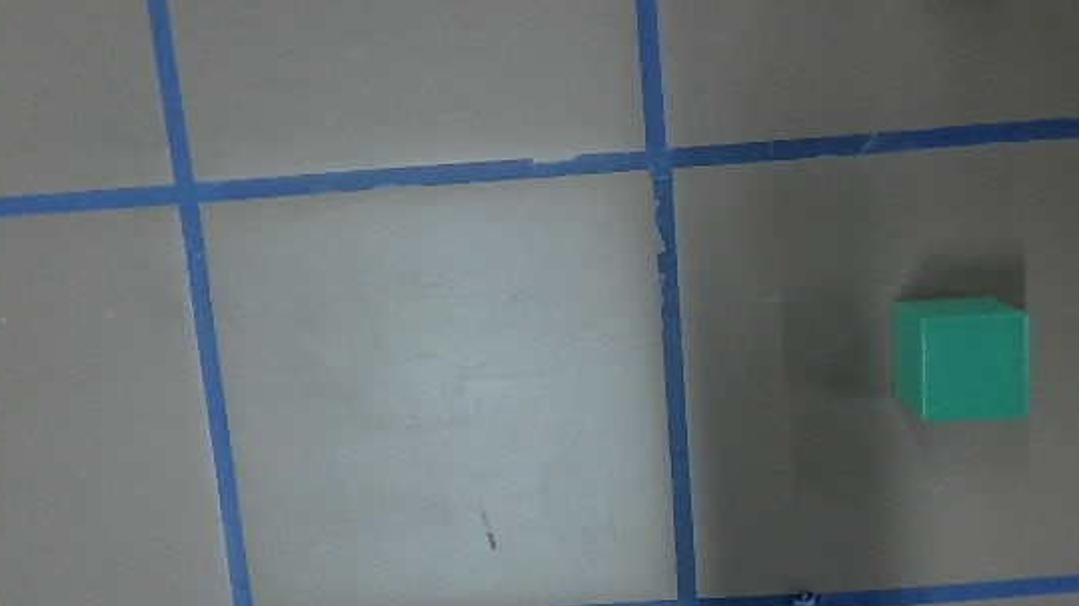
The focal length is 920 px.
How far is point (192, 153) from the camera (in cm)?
46.4
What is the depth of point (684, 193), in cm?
46.1
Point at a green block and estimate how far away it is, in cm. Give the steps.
Position in the image: (962, 351)
Opposite edges: (894, 360), (1028, 360)
Size in pixels = 1028 - 894 = 134 px
Actual size ≈ 6.2 cm
Depth = focal length × actual size / size in pixels = 920 × 6.2 / 134 = 42.6 cm
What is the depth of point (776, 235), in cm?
46.3
